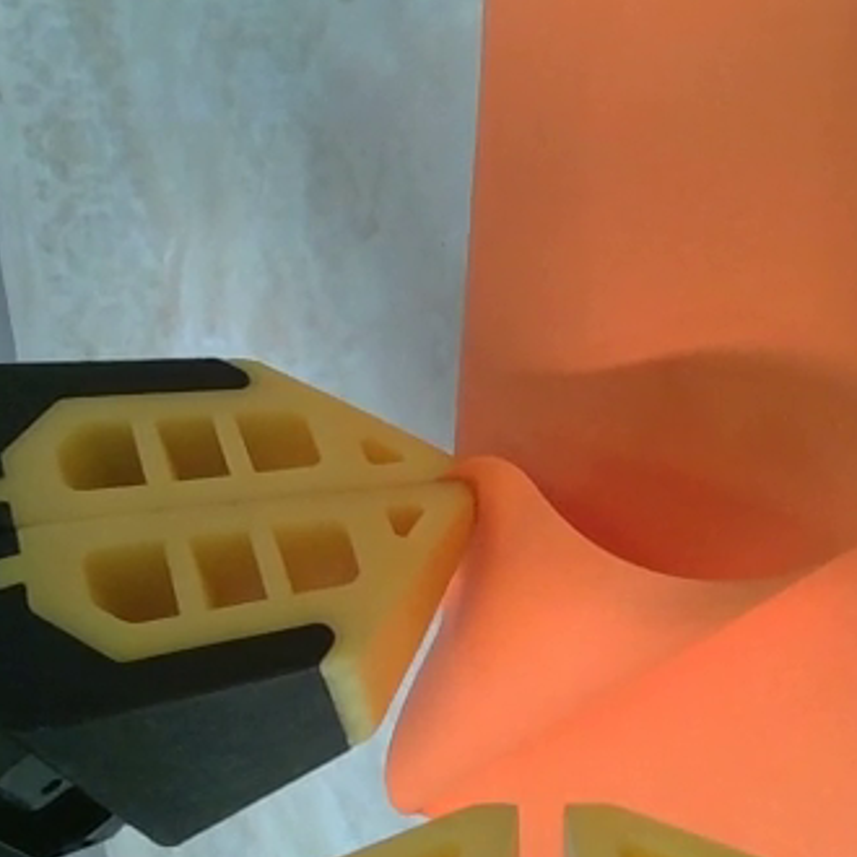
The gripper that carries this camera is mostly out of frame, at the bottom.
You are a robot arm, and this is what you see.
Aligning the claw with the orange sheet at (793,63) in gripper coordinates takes 3cm right and 6cm up.
